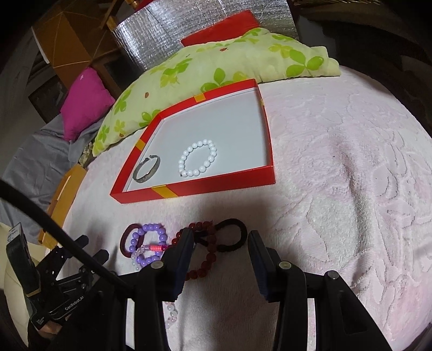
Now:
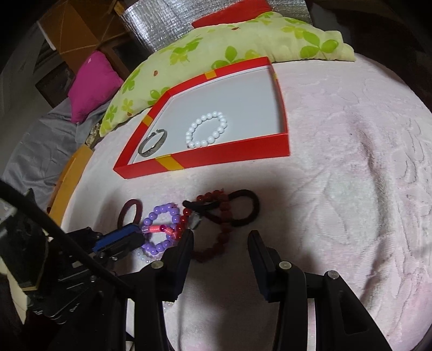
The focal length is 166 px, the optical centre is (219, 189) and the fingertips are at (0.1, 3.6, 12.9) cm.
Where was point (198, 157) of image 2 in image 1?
[191, 186]
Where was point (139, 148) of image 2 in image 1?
[134, 173]
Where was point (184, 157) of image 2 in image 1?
[178, 187]
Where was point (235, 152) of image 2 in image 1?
[225, 182]
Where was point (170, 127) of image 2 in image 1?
[163, 152]
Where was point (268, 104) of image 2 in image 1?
[255, 132]
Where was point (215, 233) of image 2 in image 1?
[204, 254]
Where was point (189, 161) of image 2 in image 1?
[183, 190]
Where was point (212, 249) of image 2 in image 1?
[203, 269]
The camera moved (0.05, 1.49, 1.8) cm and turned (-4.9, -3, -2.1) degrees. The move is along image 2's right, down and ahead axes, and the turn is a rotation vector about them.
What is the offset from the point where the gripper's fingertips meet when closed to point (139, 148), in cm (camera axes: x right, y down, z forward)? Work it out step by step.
Match in image 1: (134, 173)
Lens distortion: too large to triangulate
Depth by eye: about 27.5 cm
Right of the camera: about -14.7 cm
Down from the camera: about -7.7 cm
Offset = (right, down, depth) - fingertips = (-14.7, -7.7, 27.5) - (0.1, 3.6, 12.9) = (-14.8, -11.3, 14.6) cm
Between the fingers? no
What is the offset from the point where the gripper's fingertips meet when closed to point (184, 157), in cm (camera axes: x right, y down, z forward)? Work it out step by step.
Match in image 1: (178, 187)
Lens distortion: small
Without the rotation = (178, 187) rotated by (4.9, 3, 2.1) degrees = (187, 172)
Disparity in y = 172 - 157 = 15 px
Pixels from centre = 172 - 189 = -17 px
Depth = (focal length * move down - pixels from centre * move ahead) / disparity = (166 * 1.49 - (-17) * 1.8) / 15 = (247.34 - (-30.6)) / 15 = 277.94 / 15 = 18.5 cm
Right of the camera = (x - centre x) * depth / focal length = (184 - 219) * 18.5 / 166 = -3.9 cm
Down from the camera = (y - centre y) * depth / focal length = (157 - 189) * 18.5 / 166 = -3.6 cm
Offset = (right, down, depth) - fingertips = (-3.9, -3.6, 18.5) - (0.1, 3.6, 12.9) = (-4.0, -7.2, 5.6) cm
Between the fingers? no
